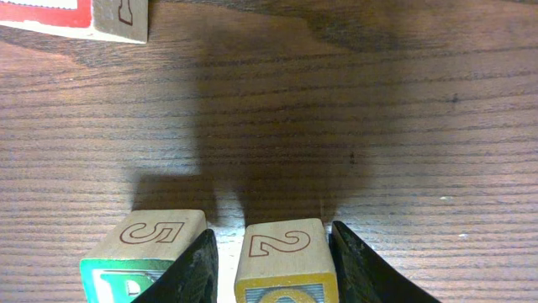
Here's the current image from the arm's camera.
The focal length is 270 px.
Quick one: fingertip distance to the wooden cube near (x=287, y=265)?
Approximately 1.9 cm.
